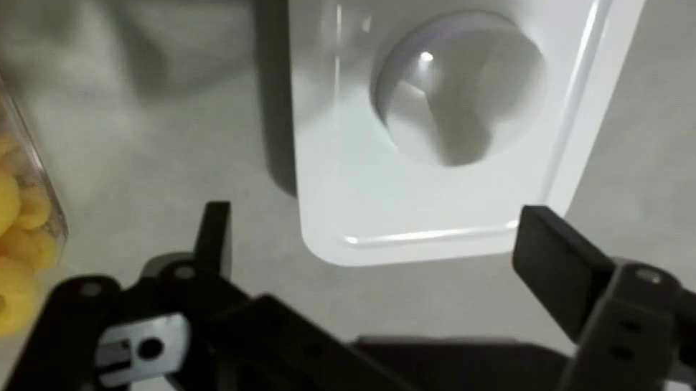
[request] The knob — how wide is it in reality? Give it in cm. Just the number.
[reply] 5.0
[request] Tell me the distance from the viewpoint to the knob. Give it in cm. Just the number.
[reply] 16.5
